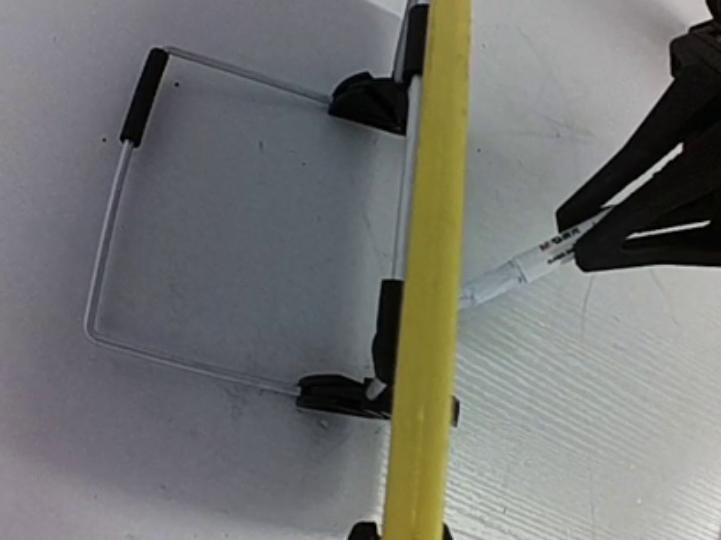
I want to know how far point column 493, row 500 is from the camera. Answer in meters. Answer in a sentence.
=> From the lens, point column 493, row 500 is about 0.281 meters away.
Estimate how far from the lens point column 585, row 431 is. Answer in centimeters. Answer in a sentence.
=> In camera coordinates, point column 585, row 431 has a depth of 31.0 centimeters.
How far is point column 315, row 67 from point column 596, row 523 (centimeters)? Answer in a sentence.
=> distance from point column 315, row 67 to point column 596, row 523 is roughly 29.9 centimeters
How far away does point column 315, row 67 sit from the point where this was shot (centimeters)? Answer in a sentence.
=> Looking through the camera, point column 315, row 67 is about 32.7 centimeters away.
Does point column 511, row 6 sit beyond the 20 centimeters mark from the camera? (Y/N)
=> Y
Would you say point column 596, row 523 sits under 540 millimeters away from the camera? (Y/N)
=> Y
